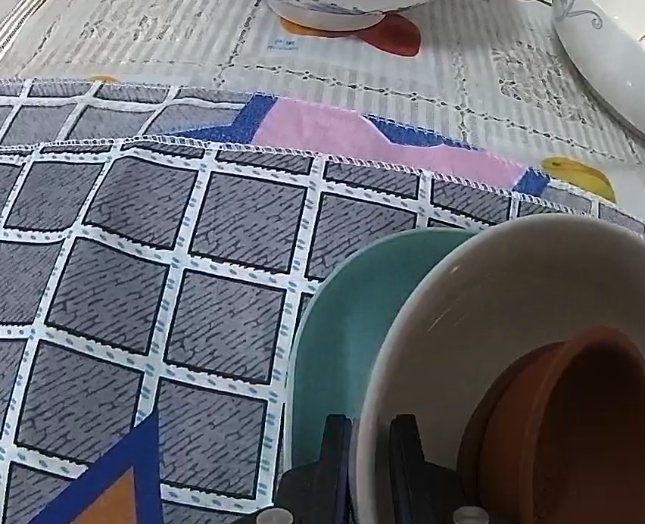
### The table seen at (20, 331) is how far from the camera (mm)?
131 mm

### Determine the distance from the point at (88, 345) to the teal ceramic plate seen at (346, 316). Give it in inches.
3.3 in

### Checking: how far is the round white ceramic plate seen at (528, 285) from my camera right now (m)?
0.117 m

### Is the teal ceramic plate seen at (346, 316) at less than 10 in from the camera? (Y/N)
Y

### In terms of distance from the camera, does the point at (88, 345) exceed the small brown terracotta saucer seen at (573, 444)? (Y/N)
Y

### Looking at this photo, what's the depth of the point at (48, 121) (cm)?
18.8 cm

